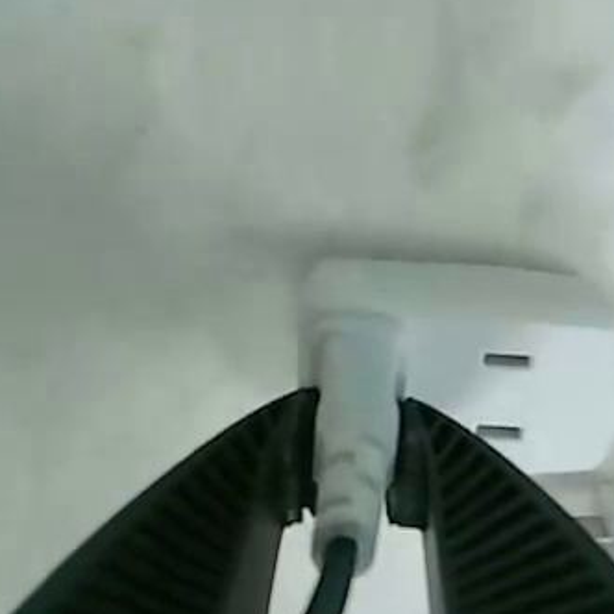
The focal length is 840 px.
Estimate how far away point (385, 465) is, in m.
0.12
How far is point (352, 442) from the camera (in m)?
0.12
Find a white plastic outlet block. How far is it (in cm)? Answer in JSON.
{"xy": [522, 354], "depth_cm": 14.3}
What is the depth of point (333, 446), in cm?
12.1
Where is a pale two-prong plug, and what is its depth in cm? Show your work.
Pixel: (352, 424)
Edges: (314, 442), (395, 443)
Span in the image = √((395 - 314)² + (443 - 442)²) = 81 px
Actual span ≈ 1.2 cm
Depth = focal length × actual span / span in the image = 840 × 1.2 / 81 = 12.4 cm
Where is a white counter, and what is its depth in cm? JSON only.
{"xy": [58, 91], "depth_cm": 13.4}
